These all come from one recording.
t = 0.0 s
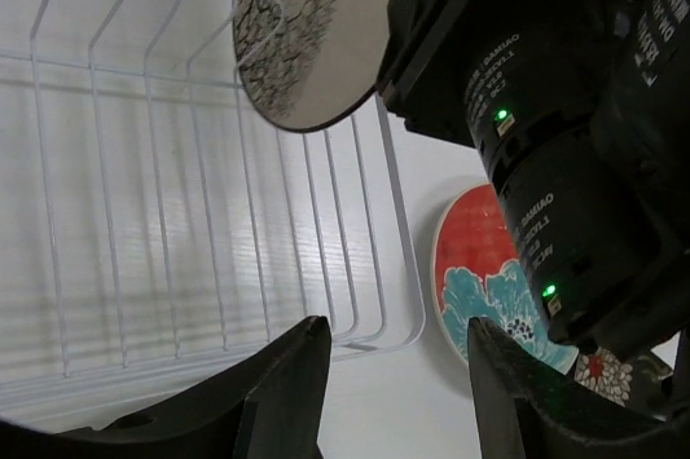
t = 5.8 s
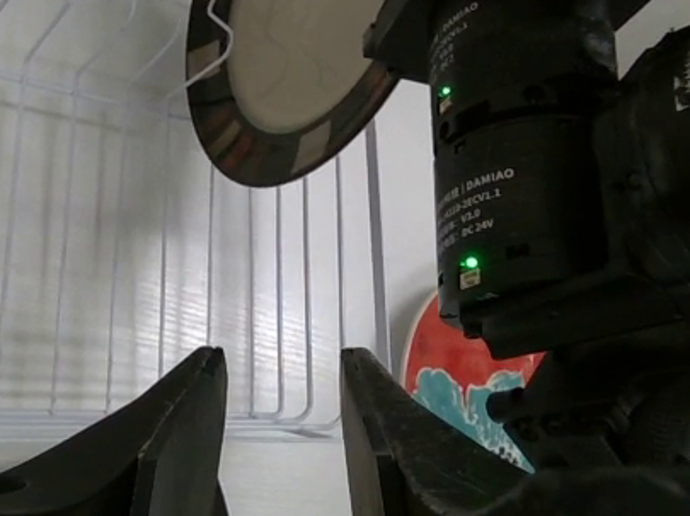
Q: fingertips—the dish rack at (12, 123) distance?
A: The dish rack at (12, 123) sits 32.0 centimetres from the gripper's fingertips.
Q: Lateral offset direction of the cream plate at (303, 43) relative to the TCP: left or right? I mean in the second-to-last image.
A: For alignment with the cream plate at (303, 43), the direction of travel is left.
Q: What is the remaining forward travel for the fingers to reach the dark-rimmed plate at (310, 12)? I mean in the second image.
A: Along the gripper's pointing direction, the dark-rimmed plate at (310, 12) lies ahead of the fingertips by 25.1 centimetres.
